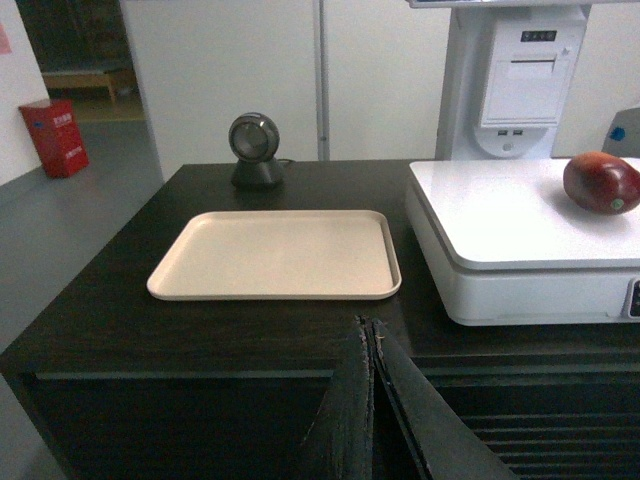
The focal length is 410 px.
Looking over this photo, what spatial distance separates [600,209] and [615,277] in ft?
0.267

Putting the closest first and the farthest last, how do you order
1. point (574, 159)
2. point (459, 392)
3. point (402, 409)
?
point (402, 409) < point (459, 392) < point (574, 159)

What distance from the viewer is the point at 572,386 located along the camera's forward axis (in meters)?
0.384

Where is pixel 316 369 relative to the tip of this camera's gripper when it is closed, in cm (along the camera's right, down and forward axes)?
(-2.2, 9.3, 28.4)

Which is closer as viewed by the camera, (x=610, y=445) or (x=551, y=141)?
(x=610, y=445)

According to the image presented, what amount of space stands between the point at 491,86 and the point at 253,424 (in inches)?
21.78

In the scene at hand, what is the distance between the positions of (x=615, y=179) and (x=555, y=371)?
204 millimetres

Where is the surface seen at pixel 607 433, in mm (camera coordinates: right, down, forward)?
(285, 191, 412)

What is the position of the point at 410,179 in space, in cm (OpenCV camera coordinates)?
(11.6, -10.1, 58.5)

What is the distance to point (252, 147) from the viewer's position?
744mm

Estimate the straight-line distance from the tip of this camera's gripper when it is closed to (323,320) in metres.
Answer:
0.338

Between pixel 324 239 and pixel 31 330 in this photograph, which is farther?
pixel 324 239

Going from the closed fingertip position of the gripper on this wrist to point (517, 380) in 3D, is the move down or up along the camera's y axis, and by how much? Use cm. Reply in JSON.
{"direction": "down", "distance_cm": 10.5}

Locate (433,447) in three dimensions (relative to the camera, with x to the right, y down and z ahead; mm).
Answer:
(16, 31, 62)

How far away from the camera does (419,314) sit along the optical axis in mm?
433

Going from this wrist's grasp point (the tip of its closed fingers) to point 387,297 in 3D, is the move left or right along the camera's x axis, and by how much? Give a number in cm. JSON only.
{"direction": "right", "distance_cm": 5.6}

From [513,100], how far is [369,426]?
0.640 metres

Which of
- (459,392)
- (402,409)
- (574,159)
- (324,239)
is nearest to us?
(402,409)

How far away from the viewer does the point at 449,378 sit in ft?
1.274

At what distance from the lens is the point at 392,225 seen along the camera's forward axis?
24.08 inches

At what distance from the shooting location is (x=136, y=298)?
47.7 centimetres

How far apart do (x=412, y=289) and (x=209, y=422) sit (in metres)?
0.266

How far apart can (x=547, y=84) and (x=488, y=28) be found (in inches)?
4.77

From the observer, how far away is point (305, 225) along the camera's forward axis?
620 mm

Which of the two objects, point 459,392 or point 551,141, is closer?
point 459,392

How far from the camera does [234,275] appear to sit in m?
0.510

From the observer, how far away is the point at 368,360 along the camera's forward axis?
82 mm
